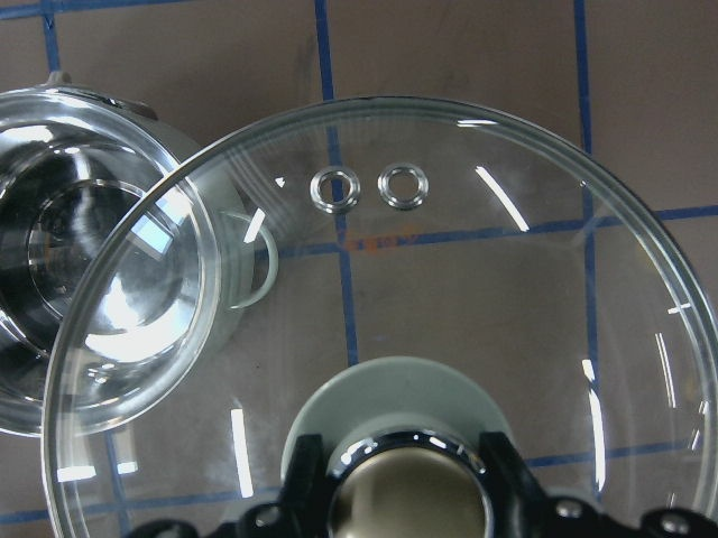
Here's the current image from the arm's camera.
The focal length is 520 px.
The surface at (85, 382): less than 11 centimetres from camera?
no
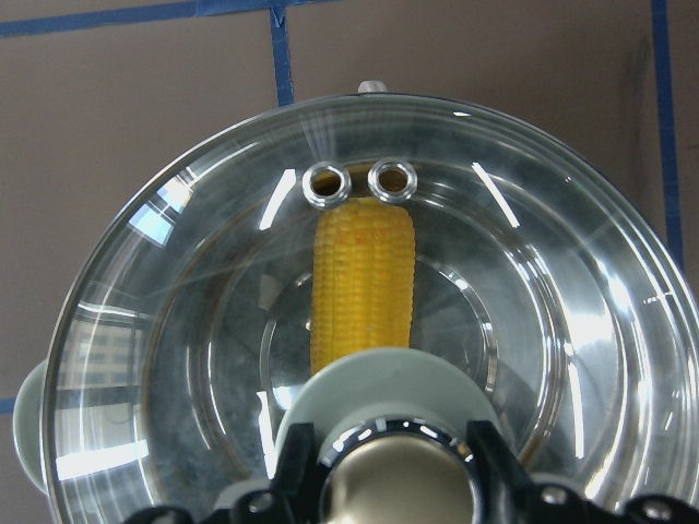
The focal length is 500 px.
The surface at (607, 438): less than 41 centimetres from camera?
yes
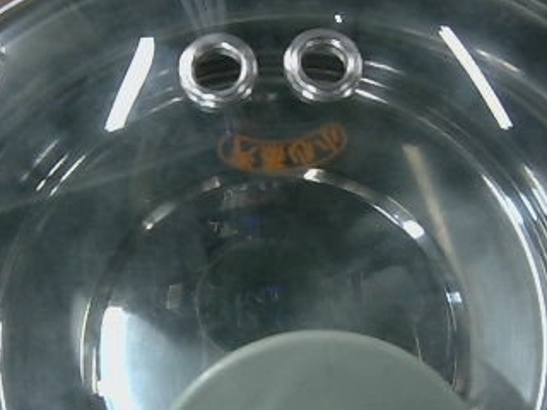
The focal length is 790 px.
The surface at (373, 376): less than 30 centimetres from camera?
yes
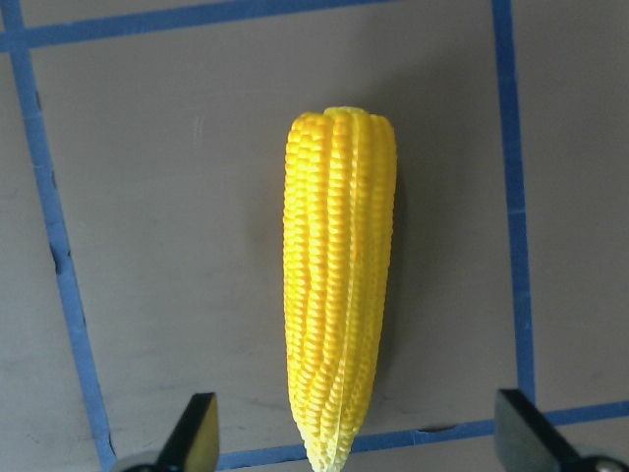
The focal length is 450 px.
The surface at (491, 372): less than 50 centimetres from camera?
yes
